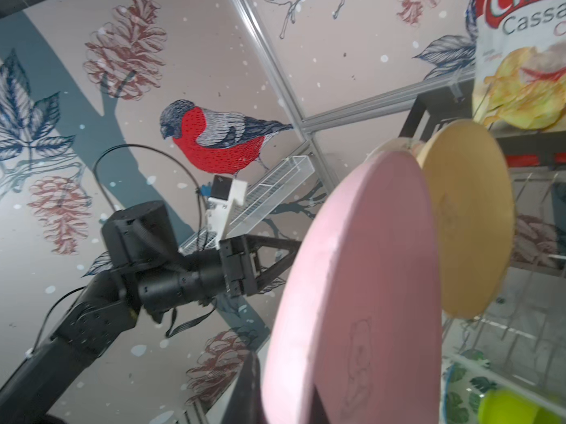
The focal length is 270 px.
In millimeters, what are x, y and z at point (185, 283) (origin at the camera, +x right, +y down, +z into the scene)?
(-117, 81, 326)

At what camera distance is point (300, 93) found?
0.825m

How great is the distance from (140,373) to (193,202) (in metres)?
0.442

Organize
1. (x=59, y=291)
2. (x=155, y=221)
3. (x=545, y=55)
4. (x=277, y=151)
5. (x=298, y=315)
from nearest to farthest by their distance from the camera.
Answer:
(x=298, y=315) < (x=155, y=221) < (x=545, y=55) < (x=59, y=291) < (x=277, y=151)

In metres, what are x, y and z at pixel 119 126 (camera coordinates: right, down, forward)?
(-0.392, -0.192, 0.640)

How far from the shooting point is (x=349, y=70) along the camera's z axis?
2.193 feet

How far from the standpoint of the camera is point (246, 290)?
1.029ft

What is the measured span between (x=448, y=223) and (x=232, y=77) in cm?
67.1

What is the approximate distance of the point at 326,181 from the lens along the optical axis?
3.161 feet

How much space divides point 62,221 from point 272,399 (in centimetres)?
72.5

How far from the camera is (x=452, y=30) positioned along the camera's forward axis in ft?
1.588

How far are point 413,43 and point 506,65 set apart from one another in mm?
216

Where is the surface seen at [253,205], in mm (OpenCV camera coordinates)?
(-86, -17, 777)

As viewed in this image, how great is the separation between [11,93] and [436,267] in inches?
30.92

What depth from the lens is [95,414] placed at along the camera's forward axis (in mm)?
666

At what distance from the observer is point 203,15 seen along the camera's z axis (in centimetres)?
70.9

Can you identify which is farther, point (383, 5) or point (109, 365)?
point (109, 365)

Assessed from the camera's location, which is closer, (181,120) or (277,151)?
(181,120)

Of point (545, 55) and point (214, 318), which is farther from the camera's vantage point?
point (214, 318)

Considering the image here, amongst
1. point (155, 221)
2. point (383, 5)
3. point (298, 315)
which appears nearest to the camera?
point (298, 315)

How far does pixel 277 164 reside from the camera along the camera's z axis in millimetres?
836

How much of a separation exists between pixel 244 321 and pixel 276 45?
30.64 inches

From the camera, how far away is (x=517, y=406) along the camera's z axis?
1.117 feet
